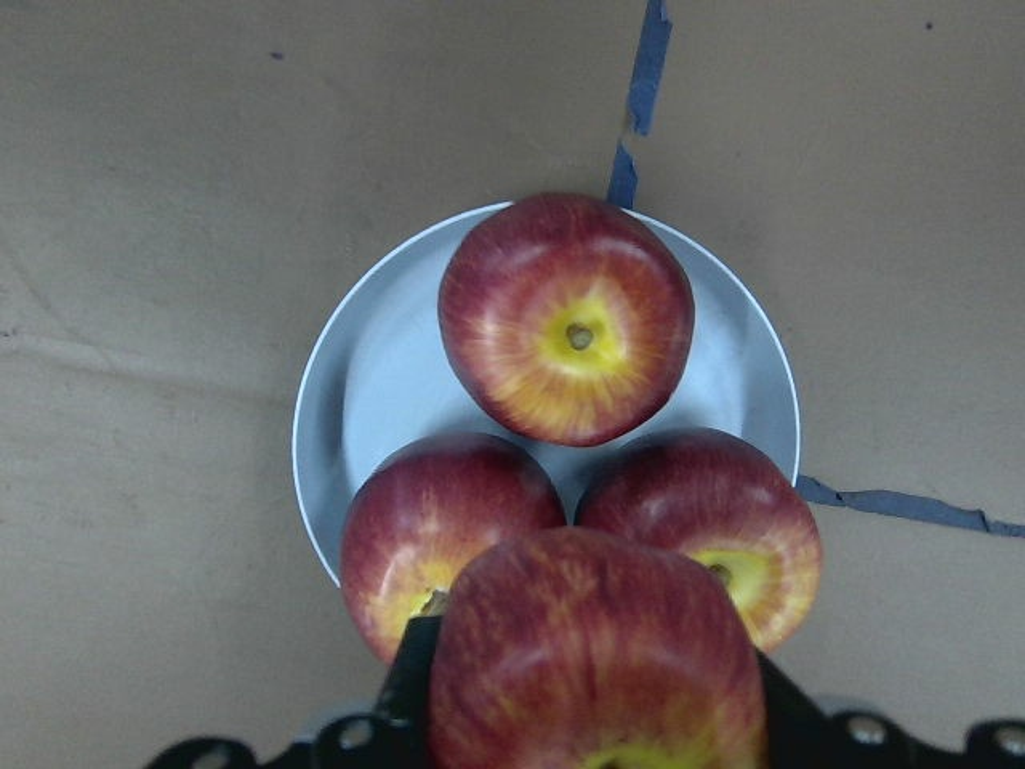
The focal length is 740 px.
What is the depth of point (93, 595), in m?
0.295
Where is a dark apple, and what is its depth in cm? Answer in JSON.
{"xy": [567, 303], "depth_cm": 20.7}
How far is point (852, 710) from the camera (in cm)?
11.1
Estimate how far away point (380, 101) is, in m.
0.259
